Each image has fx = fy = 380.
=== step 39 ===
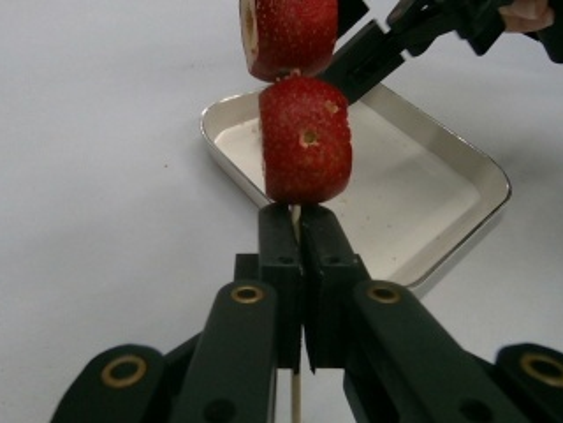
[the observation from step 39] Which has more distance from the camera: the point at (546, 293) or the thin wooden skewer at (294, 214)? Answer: The point at (546, 293)
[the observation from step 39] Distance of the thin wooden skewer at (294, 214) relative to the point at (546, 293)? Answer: ~18.2 centimetres
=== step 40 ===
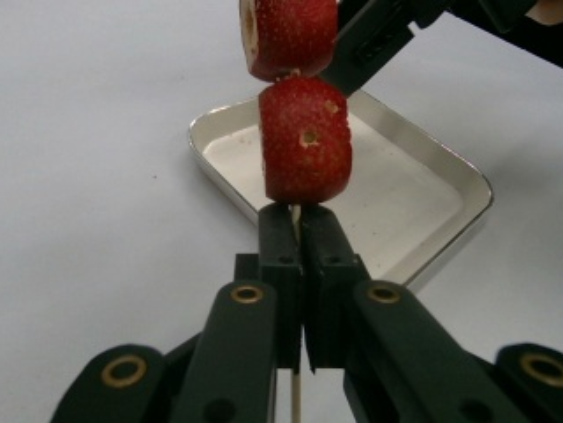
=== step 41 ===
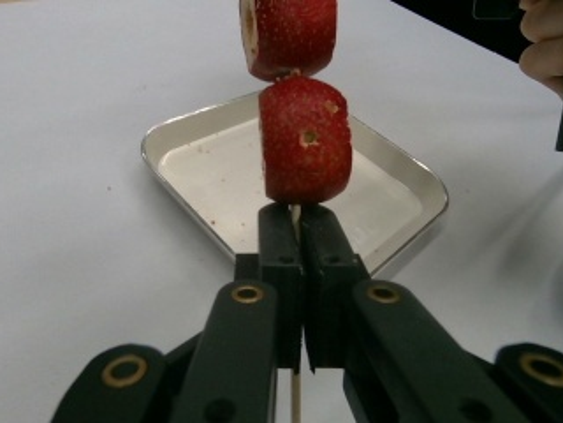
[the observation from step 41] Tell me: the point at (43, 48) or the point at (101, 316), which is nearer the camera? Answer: The point at (101, 316)
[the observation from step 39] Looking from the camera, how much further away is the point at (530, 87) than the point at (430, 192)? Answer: ~14.4 centimetres
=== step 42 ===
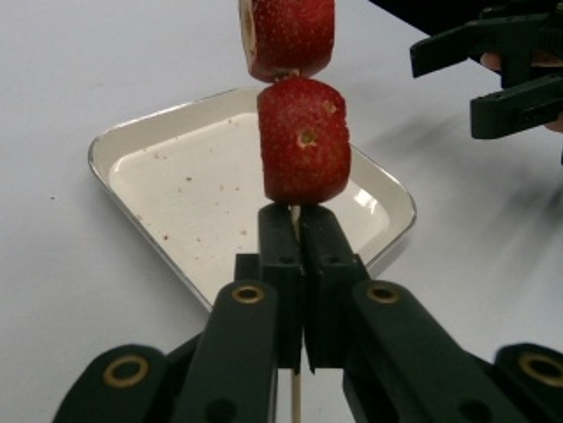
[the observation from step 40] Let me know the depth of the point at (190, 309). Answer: ~16.6 centimetres
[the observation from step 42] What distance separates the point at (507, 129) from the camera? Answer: ~20.2 centimetres
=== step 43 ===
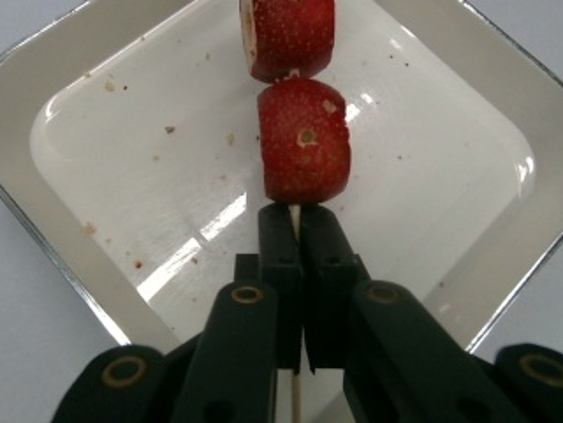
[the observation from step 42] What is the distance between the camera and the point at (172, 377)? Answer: ~6.0 centimetres
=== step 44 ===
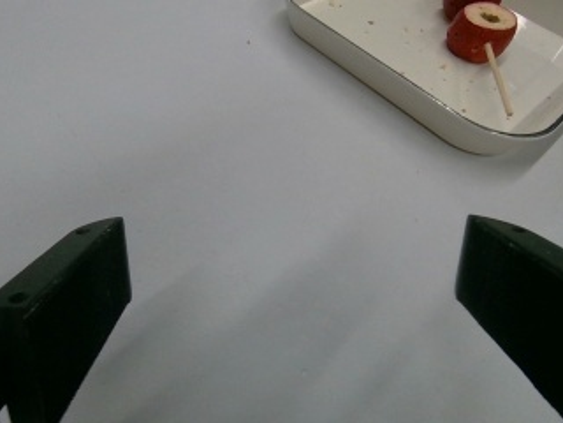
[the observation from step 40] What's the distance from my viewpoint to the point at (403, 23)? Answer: ~16.4 centimetres
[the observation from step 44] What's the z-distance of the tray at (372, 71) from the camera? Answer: ~17.9 centimetres
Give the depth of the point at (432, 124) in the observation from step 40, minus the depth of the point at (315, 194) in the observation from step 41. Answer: 22.8 centimetres
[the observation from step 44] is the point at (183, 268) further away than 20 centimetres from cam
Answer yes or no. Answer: No
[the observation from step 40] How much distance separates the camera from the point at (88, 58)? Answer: ~27.9 centimetres
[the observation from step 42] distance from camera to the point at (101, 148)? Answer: ~20.1 centimetres
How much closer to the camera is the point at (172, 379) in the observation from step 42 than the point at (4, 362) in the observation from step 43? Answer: 4.1 centimetres
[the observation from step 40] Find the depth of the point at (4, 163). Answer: ~19.6 centimetres
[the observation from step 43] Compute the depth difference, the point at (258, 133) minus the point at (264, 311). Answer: ~6.1 centimetres
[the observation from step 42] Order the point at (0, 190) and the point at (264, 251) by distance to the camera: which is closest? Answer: The point at (264, 251)
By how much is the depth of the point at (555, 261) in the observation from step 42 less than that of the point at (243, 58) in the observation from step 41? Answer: 8.6 centimetres
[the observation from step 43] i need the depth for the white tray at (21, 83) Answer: ~11.1 centimetres
